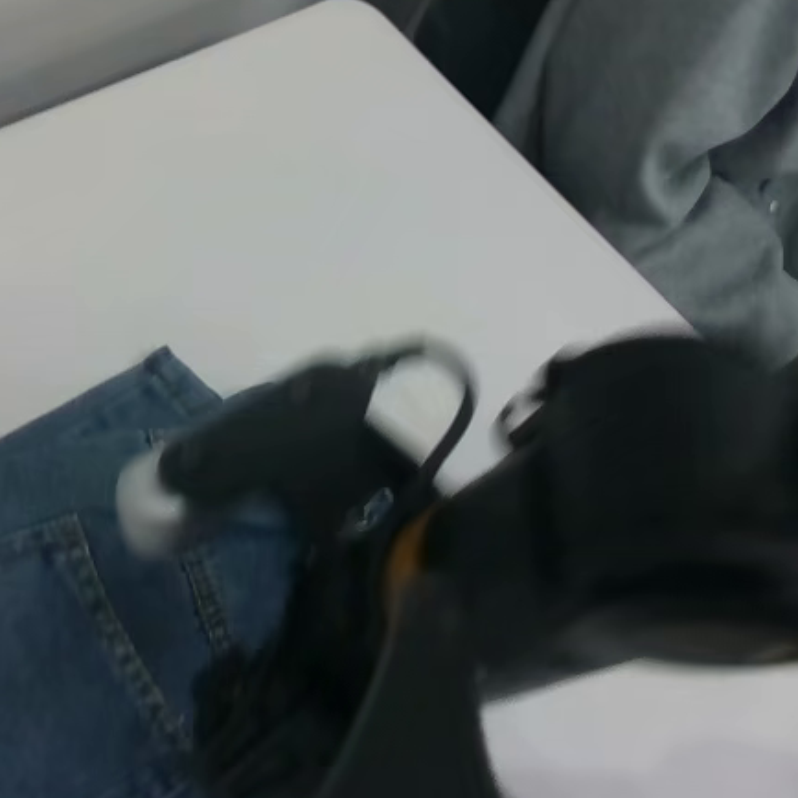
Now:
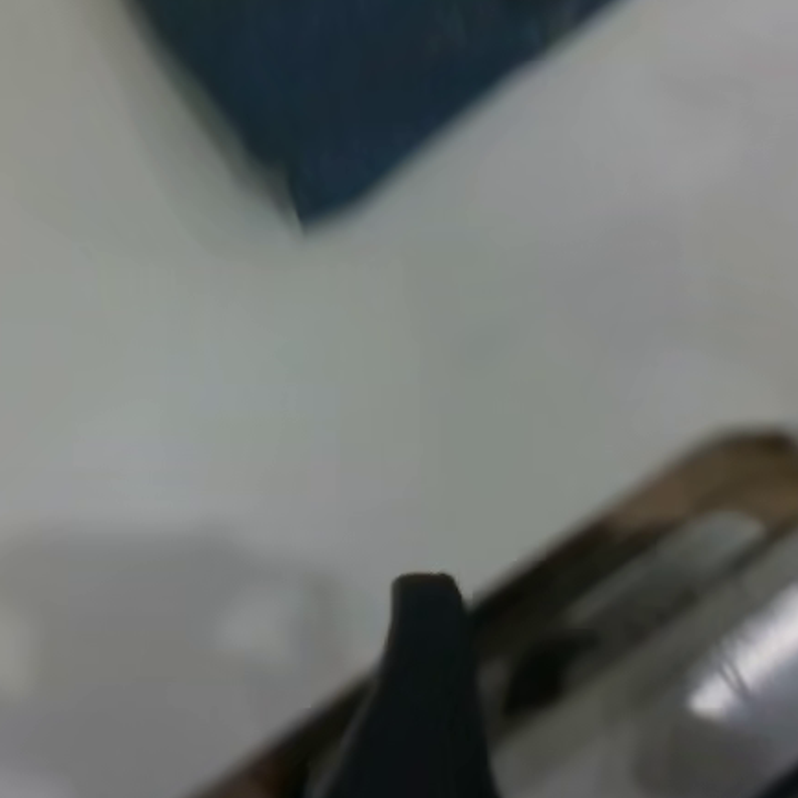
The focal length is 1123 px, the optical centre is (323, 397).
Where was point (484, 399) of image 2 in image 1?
out of view
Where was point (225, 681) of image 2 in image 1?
out of view
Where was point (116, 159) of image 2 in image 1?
out of view
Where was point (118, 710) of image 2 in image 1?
out of view
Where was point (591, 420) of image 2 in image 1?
out of view
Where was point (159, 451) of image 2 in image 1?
out of view
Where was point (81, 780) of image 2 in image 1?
out of view
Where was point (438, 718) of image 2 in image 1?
on the gripper
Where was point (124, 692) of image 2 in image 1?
out of view
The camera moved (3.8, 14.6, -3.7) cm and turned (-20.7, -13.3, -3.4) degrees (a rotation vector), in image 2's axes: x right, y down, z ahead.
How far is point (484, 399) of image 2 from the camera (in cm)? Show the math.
Same point in image 1: out of view, so can't triangulate
Estimated depth ≈ 48.6 cm
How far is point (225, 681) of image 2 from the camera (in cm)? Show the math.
Same point in image 1: out of view, so can't triangulate
Estimated depth ≈ 44.2 cm
